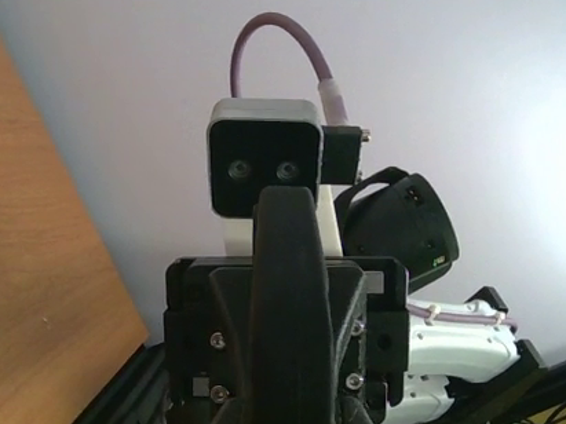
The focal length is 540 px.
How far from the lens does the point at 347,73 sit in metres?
0.748

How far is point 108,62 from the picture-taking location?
2.503 feet

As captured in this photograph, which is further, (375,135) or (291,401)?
(375,135)

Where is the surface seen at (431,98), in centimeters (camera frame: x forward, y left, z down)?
(74.5, -20.4, -15.5)

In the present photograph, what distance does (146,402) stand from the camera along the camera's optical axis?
2.055 ft

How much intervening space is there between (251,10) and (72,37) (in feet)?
0.834

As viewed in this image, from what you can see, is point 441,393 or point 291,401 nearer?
point 291,401

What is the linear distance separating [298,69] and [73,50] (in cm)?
31.7

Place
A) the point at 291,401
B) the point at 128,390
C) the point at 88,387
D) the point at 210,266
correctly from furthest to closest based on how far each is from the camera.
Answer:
1. the point at 128,390
2. the point at 88,387
3. the point at 210,266
4. the point at 291,401

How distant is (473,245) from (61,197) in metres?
0.553

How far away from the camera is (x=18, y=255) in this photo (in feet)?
1.717

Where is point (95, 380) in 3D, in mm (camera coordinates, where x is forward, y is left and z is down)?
(553, 195, 176)

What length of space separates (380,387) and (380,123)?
56.7 cm

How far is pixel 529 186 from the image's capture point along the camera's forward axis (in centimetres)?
74.2

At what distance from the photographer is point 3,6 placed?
76.1cm

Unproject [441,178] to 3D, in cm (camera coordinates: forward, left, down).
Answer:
(74.6, -21.8, -4.6)

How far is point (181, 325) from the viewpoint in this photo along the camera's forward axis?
0.733 ft

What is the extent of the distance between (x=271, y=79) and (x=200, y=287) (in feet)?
1.925

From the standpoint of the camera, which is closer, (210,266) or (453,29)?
(210,266)

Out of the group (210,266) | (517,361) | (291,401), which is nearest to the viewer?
(291,401)

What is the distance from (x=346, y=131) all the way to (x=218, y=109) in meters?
0.049

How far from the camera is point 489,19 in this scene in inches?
28.94

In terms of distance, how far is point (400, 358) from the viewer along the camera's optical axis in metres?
0.231
